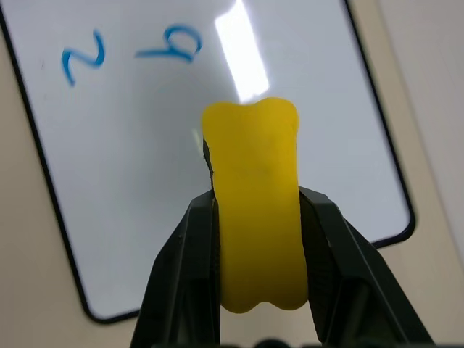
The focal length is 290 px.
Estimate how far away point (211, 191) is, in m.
0.088
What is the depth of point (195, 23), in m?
0.177
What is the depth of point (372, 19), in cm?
19.3
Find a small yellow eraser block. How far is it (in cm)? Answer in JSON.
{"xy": [250, 139], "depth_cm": 8.5}
